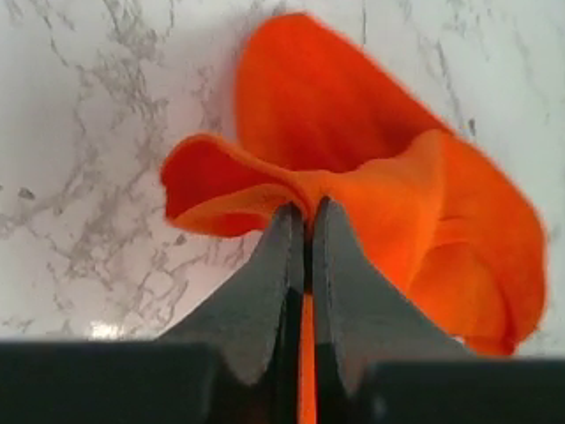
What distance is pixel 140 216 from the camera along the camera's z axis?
412mm

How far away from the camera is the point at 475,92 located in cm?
55.0

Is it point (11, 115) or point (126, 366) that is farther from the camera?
point (11, 115)

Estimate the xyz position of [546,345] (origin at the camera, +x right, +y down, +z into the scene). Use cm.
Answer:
(22.3, 11.2, 58.7)

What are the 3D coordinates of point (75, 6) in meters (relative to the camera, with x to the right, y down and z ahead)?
(-0.119, -0.118, 0.391)

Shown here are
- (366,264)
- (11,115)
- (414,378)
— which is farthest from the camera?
(11,115)

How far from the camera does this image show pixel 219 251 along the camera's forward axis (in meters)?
0.44

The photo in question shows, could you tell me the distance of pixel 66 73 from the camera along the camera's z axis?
1.279 feet

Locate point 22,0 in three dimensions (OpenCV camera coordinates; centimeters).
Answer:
(-14.4, -11.6, 37.7)

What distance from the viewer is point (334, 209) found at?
13.9 centimetres

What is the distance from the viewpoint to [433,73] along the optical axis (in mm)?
527

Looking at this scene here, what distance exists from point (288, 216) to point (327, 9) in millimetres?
372

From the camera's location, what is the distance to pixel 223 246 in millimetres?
438

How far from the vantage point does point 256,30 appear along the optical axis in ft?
1.46

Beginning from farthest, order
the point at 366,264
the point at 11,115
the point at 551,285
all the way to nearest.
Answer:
the point at 551,285, the point at 11,115, the point at 366,264

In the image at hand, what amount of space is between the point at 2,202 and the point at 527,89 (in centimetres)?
42.6

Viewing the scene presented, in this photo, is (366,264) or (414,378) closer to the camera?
(414,378)

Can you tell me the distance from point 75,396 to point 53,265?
373mm

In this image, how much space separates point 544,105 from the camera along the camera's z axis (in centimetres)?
59.2

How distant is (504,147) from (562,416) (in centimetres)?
56.3

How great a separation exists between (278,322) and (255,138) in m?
0.34

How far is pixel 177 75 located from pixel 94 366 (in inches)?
15.85
